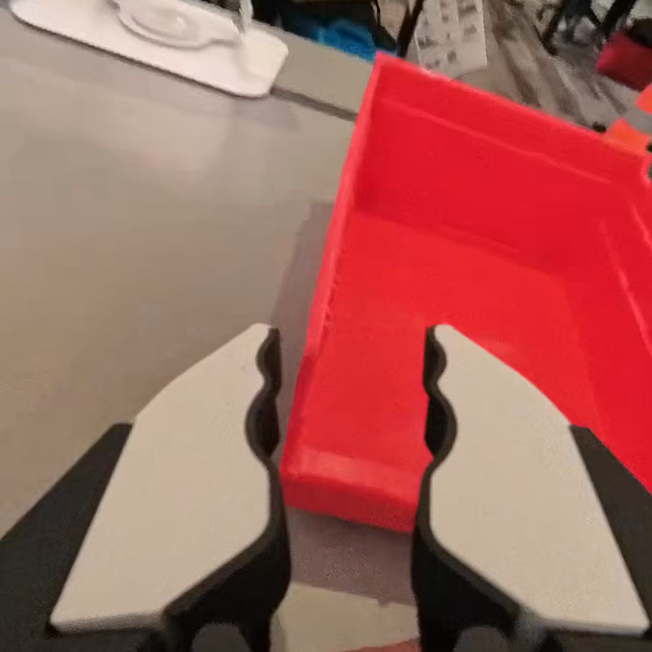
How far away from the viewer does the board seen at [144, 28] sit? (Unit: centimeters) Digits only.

51

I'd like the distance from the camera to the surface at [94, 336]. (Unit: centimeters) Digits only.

26

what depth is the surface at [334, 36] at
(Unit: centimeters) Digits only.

199

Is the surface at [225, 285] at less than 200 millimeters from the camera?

no

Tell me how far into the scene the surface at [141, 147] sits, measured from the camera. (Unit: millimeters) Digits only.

392

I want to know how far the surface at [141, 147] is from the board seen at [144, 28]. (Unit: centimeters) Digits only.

19

